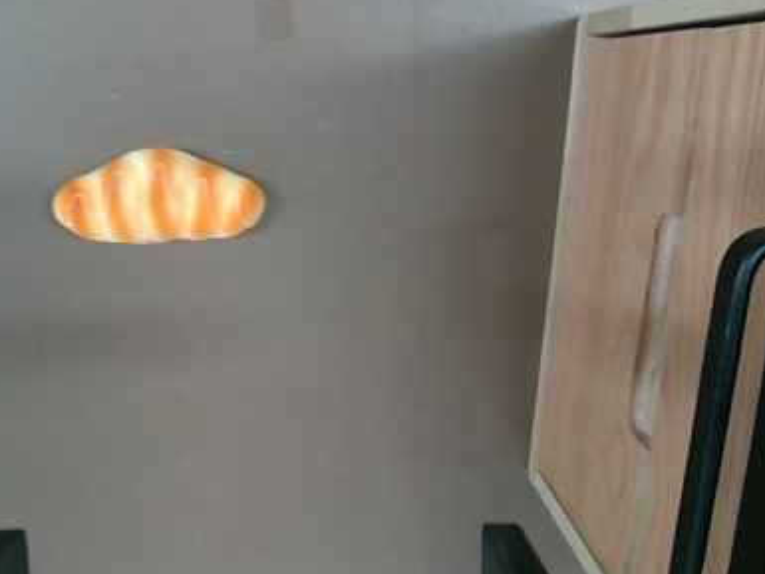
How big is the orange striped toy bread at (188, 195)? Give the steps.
Physical span ~ 13.6 cm
Edges: (54, 195), (263, 195)
Span in the image = 263 - 54 = 209 px
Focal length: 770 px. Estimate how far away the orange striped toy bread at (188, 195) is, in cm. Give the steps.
Distance = focal length * physical span / span in the image = 770 * 13.6 / 209 = 50.1 cm
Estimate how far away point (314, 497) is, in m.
0.583
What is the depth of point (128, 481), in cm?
57.6
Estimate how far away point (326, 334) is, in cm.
55.5
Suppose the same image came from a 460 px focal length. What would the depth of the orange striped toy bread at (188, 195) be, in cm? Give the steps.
Distance = focal length * physical span / span in the image = 460 * 13.6 / 209 = 29.9 cm
